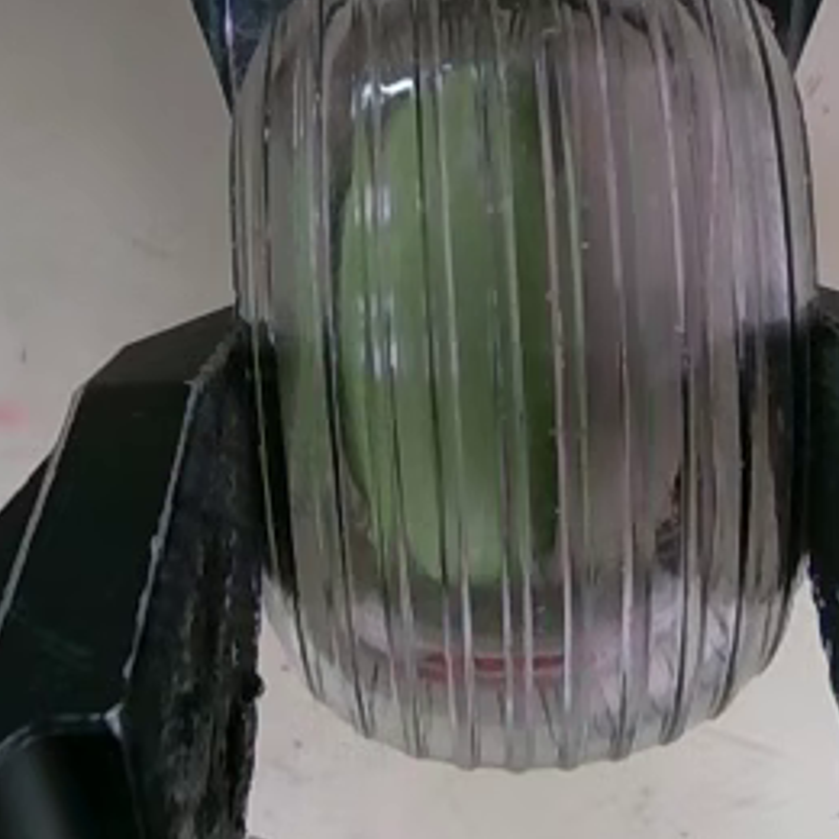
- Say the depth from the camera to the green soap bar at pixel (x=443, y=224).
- That's 8.5 centimetres.
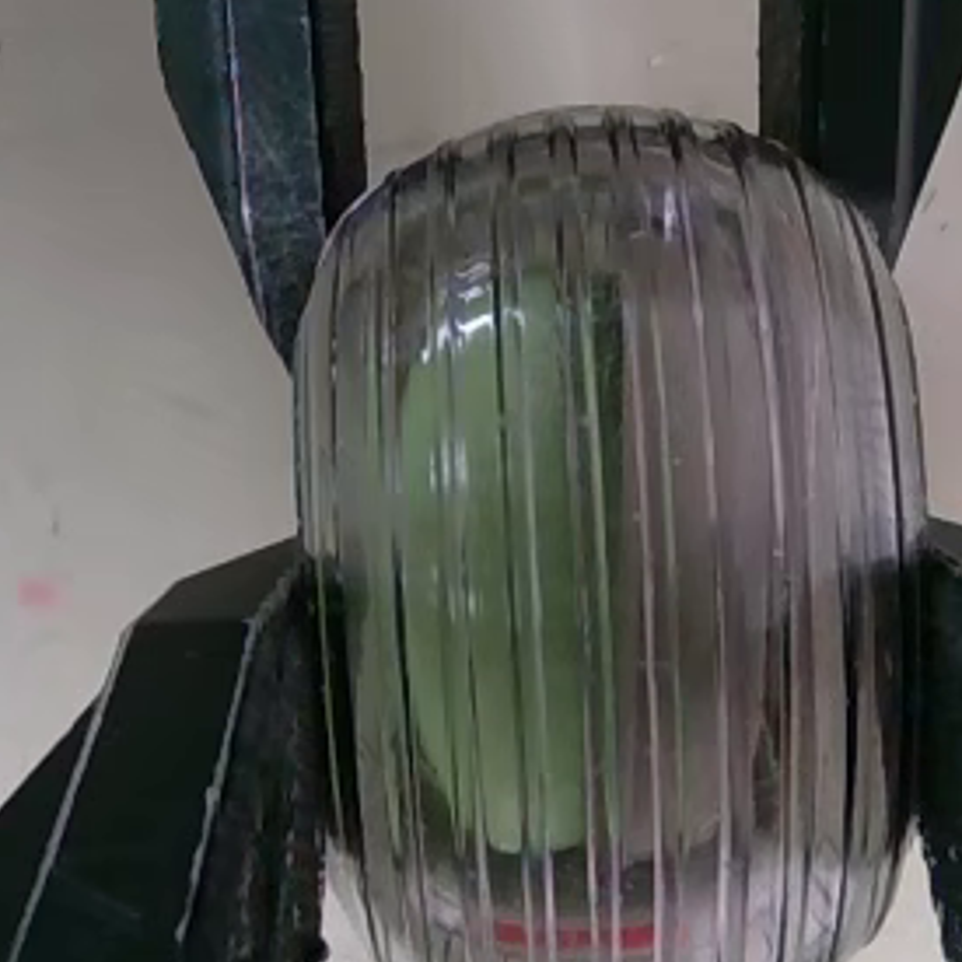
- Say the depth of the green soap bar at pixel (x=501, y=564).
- That's 8.4 centimetres.
